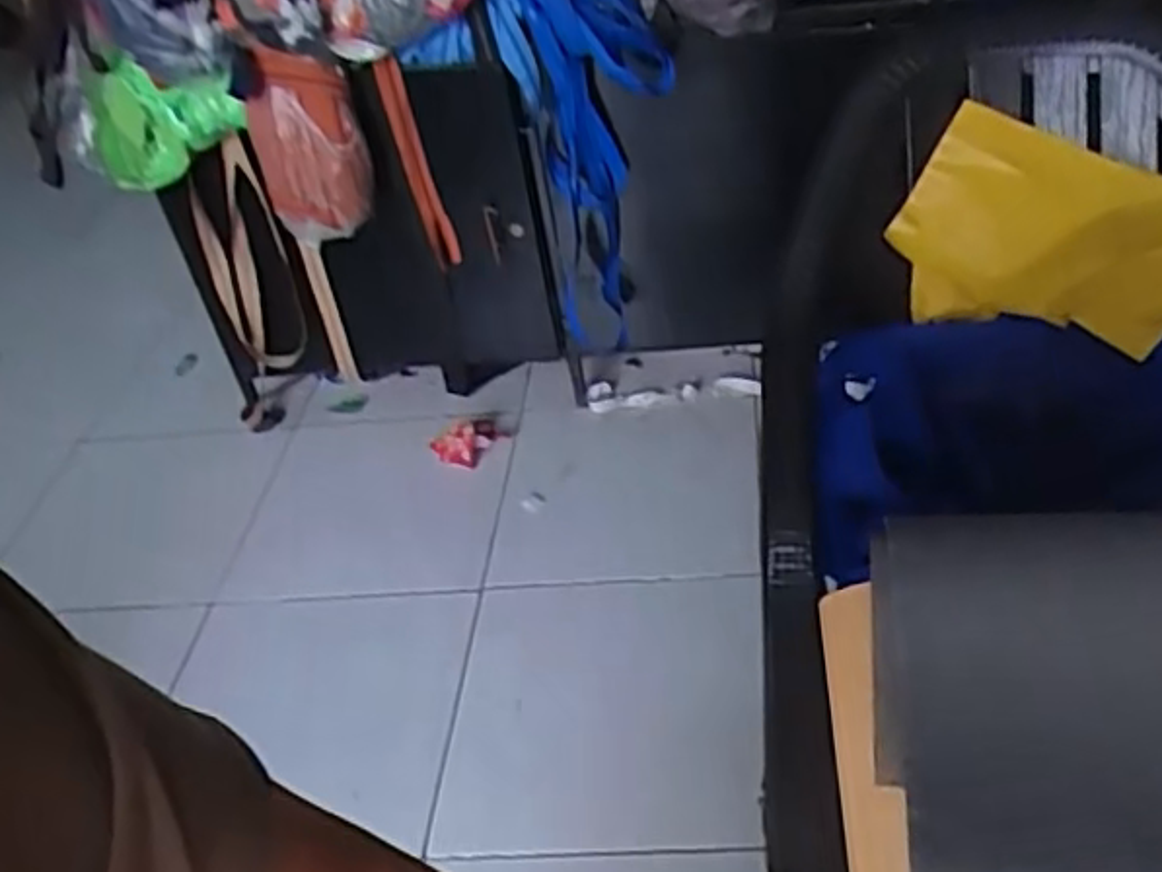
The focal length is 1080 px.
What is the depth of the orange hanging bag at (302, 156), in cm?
146.6
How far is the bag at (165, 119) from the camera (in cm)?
149.6
